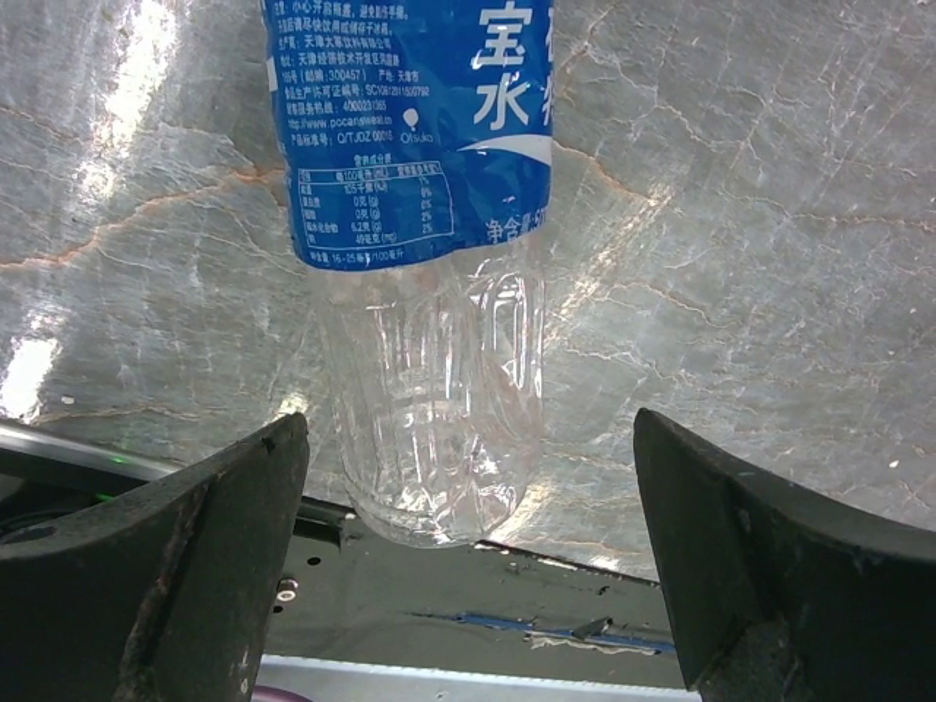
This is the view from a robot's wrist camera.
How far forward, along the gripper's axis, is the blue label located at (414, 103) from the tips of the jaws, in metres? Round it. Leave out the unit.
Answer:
0.03
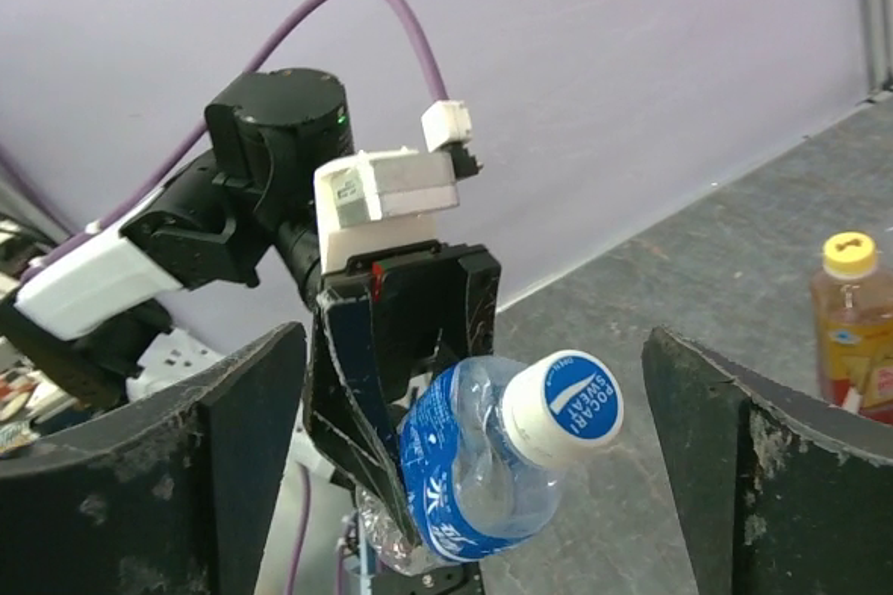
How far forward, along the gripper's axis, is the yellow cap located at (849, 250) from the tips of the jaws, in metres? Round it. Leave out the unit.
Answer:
0.17
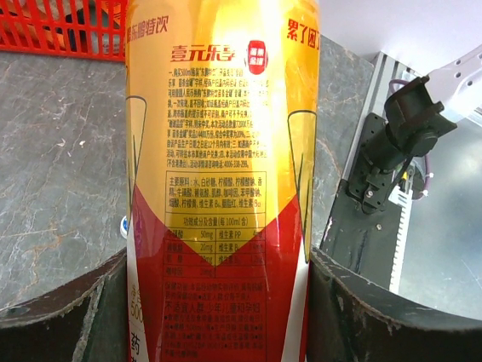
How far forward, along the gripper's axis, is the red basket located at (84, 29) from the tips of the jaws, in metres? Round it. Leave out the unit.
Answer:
0.38
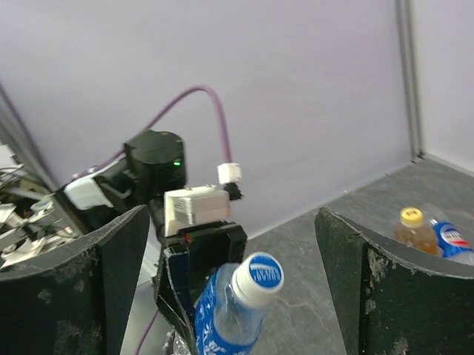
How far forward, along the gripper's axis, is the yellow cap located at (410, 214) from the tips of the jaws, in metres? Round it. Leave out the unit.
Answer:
0.16
